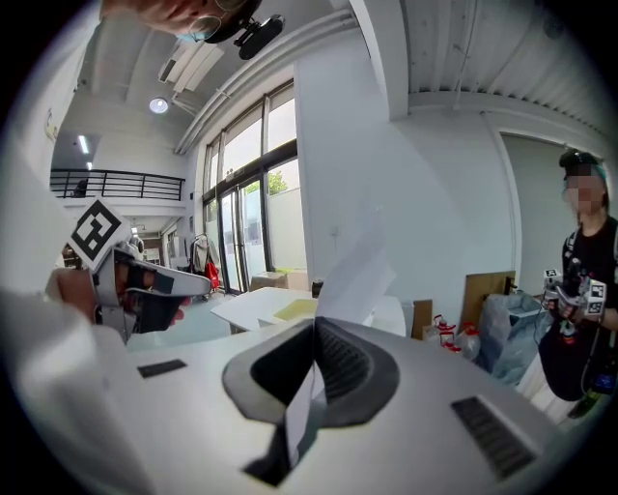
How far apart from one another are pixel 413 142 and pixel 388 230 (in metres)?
0.936

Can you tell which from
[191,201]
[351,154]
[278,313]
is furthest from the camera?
[191,201]

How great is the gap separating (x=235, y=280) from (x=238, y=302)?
2.437m

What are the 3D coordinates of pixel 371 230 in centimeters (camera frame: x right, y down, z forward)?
(4.9, -1.3, 11.7)

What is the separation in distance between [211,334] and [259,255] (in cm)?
152.6

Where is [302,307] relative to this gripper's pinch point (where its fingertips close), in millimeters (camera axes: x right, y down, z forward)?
(-51, 312, 717)

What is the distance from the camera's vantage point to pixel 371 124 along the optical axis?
4.151 ft

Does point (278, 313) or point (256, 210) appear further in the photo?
point (256, 210)

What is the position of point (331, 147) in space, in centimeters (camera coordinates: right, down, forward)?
(22.4, -115.8, 151.8)

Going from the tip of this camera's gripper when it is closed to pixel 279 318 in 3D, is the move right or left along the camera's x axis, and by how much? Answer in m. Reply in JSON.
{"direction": "left", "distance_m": 0.146}

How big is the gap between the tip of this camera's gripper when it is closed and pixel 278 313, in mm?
673

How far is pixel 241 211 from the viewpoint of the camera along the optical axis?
2.842 metres

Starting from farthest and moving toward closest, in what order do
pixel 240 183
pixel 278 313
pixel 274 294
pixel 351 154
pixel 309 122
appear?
pixel 240 183 → pixel 309 122 → pixel 351 154 → pixel 274 294 → pixel 278 313

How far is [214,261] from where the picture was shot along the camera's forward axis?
3.094 m

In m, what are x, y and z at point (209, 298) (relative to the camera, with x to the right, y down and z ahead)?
(-2.431, 1.224, 2.906)

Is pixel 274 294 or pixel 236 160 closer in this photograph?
pixel 274 294

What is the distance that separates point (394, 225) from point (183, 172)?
6.720 m

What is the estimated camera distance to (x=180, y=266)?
3339 mm

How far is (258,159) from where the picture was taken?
7.904 feet

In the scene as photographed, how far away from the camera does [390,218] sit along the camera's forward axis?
128.2 cm

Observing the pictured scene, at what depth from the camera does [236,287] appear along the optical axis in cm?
308.5

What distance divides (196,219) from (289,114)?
3570mm

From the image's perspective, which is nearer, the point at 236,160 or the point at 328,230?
the point at 328,230

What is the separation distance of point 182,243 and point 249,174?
3608 mm

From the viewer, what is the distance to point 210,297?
2.960 metres

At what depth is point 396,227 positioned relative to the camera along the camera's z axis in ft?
4.135

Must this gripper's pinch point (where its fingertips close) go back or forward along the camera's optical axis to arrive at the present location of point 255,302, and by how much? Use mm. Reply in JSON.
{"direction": "forward", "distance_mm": 881}
